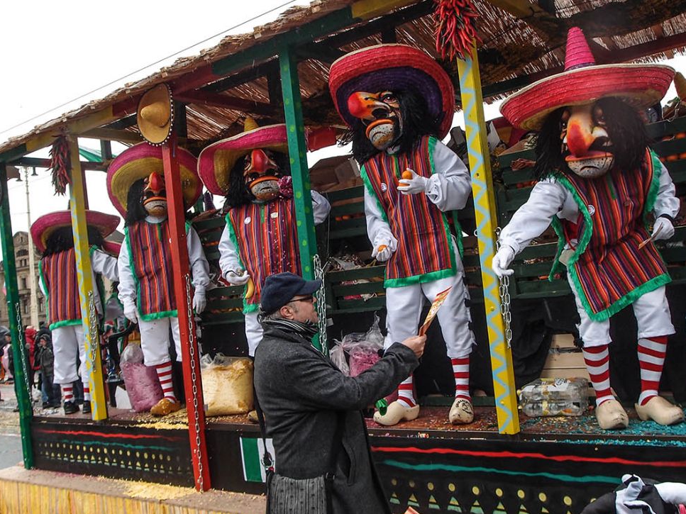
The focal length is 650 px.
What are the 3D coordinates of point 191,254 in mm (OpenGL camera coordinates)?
(-1211, 21, -5208)

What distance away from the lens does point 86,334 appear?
542 centimetres

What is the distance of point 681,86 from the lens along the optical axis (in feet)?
14.6

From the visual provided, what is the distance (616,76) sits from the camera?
292cm

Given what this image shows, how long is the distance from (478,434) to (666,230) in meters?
1.35

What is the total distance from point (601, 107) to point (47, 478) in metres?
5.15

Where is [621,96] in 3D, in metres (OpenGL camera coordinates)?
(1.33, 0.77, -3.04)

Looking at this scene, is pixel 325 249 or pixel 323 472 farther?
pixel 325 249

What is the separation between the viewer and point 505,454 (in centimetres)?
313

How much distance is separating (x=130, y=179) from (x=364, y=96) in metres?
2.47

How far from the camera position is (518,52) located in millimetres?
4671

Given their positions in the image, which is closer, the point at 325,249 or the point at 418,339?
the point at 418,339

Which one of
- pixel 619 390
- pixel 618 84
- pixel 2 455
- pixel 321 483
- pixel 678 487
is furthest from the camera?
pixel 2 455

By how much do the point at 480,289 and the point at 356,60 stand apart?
5.13ft

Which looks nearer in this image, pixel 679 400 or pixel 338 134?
pixel 679 400

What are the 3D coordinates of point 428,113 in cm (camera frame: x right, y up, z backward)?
(52, 88, -394)

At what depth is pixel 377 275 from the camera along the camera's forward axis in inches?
164

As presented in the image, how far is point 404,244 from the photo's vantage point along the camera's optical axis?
3806 mm

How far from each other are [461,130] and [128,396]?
3.75 meters

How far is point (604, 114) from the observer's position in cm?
307

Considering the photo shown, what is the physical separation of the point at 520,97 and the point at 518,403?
5.50 ft

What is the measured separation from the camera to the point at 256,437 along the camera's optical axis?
13.9 ft

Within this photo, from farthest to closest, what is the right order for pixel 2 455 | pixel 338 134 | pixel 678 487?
1. pixel 2 455
2. pixel 338 134
3. pixel 678 487
